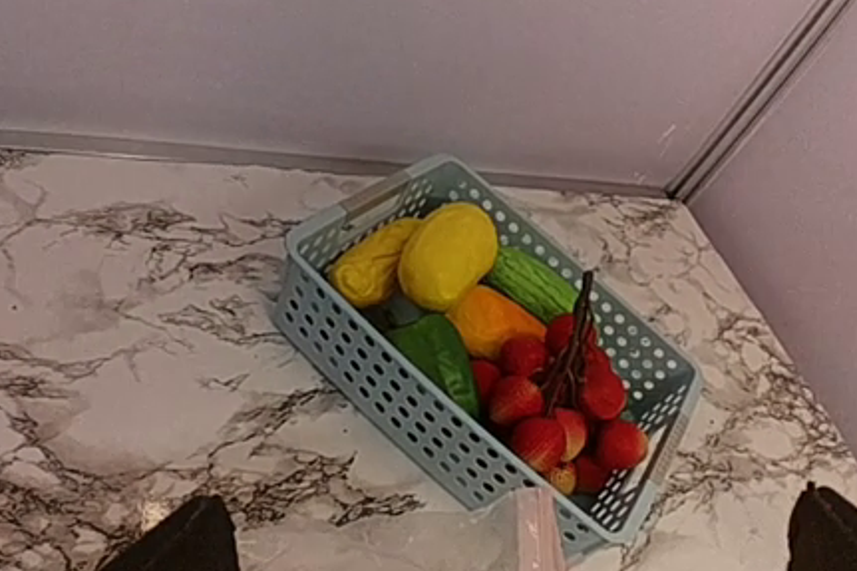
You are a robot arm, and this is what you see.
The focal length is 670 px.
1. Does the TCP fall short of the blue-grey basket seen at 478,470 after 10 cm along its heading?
yes
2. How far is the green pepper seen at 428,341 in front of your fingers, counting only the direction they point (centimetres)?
28.9 cm
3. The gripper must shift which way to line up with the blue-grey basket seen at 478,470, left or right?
left
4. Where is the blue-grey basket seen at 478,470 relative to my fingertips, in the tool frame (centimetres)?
left 1.9 cm, down 24.0 cm, forward 23.3 cm
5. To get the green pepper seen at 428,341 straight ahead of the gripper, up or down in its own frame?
down
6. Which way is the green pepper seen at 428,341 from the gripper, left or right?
left
